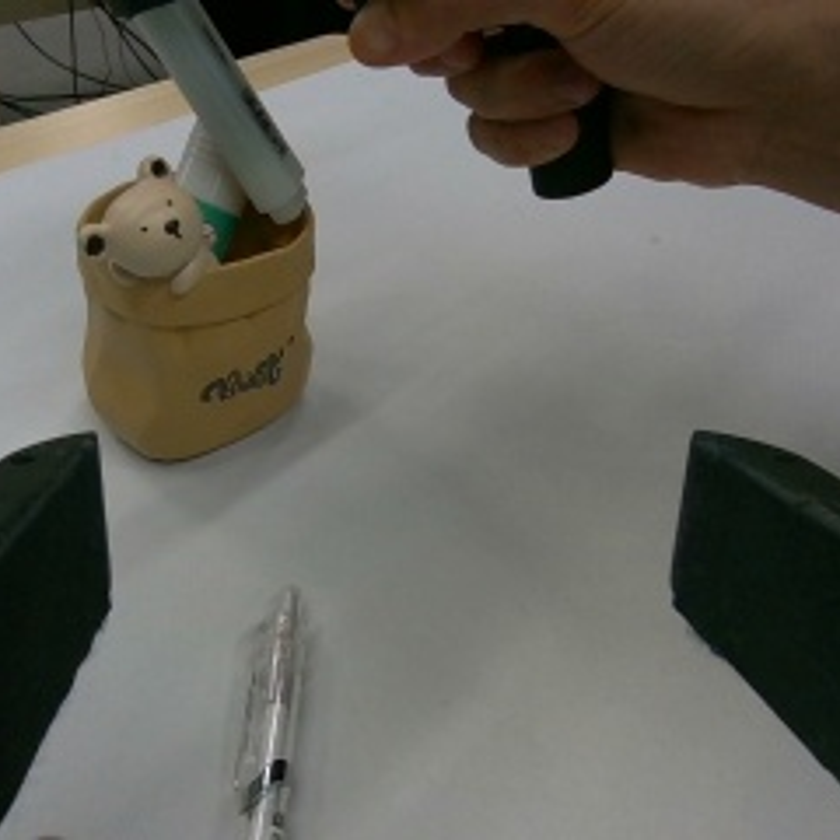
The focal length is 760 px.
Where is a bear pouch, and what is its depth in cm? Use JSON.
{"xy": [197, 344], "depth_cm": 24.1}
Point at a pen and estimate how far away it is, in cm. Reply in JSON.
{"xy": [271, 719], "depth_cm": 20.4}
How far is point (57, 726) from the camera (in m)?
0.203
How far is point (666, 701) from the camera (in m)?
0.221
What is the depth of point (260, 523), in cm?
25.8
